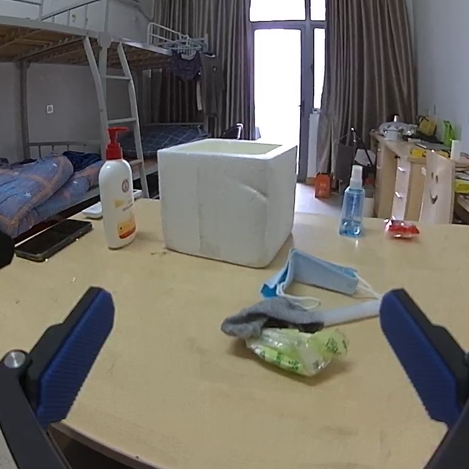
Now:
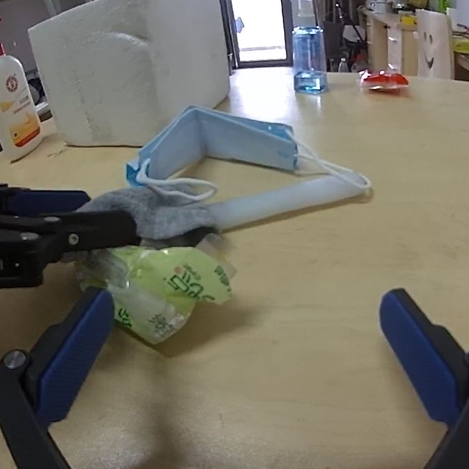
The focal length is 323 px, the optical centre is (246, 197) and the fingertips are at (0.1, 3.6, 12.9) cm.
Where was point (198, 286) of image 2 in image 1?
[336, 347]
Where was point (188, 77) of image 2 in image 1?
[278, 222]
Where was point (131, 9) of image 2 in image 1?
[261, 172]
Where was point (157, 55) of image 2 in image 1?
[270, 208]
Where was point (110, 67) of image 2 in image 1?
[235, 208]
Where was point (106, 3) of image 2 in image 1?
[241, 160]
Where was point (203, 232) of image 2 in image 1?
[317, 325]
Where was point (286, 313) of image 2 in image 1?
[363, 365]
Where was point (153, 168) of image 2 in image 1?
[284, 288]
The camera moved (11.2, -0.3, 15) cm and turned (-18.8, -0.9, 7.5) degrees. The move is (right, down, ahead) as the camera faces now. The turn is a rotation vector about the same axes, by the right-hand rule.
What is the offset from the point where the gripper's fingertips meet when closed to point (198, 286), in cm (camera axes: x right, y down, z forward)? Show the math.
Match in image 1: (336, 347)
Lens distortion: too large to triangulate
Estimated depth ~ 12.6 cm
Right of the camera = (x - centre x) * depth / focal length = (198 - 246) * 12.6 / 323 = -1.9 cm
Down from the camera = (y - centre y) * depth / focal length = (286 - 197) * 12.6 / 323 = 3.5 cm
Offset = (right, down, depth) - fingertips = (-1.9, 3.5, 12.6) - (0.1, 3.6, 12.9) = (-2.0, -0.1, -0.3) cm
Between the fingers? maybe
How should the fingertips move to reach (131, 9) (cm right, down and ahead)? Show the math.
Match in image 1: (261, 172)
Lens distortion: too large to triangulate
Estimated depth ~ 23.0 cm
Right of the camera ~ -9.9 cm
Down from the camera ~ -16.2 cm
Offset = (right, down, depth) - fingertips = (-9.9, -16.2, 23.0) - (0.1, 3.6, 12.9) = (-10.0, -19.8, 10.1) cm
Between the fingers? no
